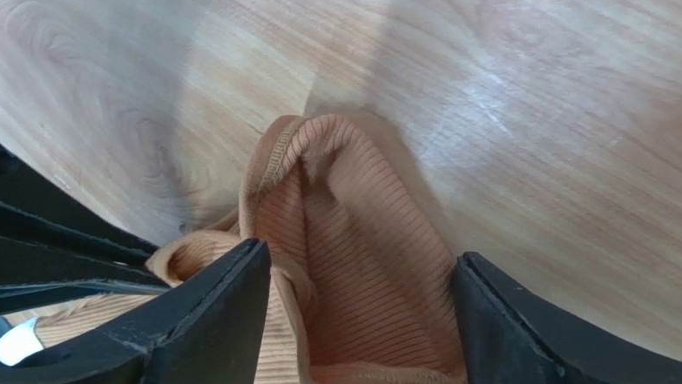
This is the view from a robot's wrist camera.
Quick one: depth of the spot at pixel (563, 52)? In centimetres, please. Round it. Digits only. 13
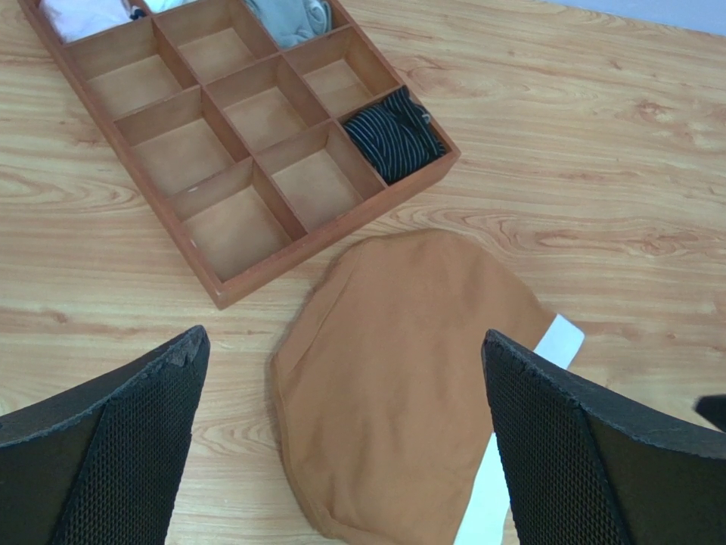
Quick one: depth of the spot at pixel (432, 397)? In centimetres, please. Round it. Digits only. 43
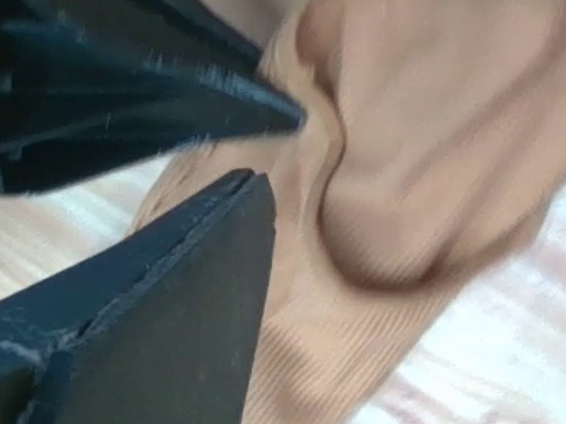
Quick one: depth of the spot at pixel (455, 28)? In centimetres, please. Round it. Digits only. 22
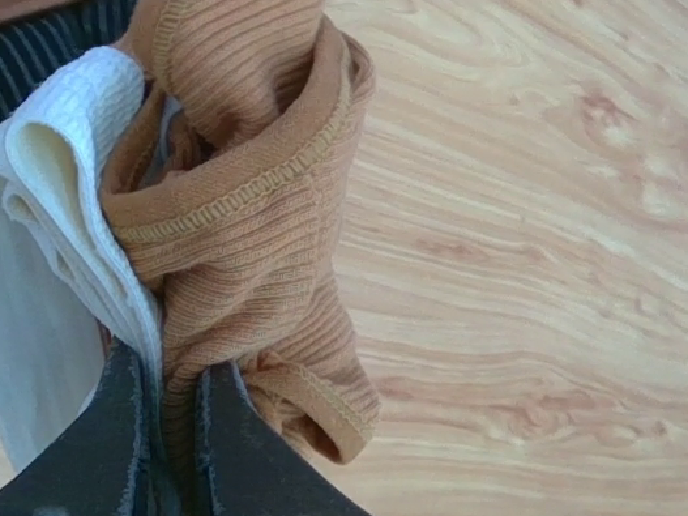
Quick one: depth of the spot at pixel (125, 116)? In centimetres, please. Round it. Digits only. 12
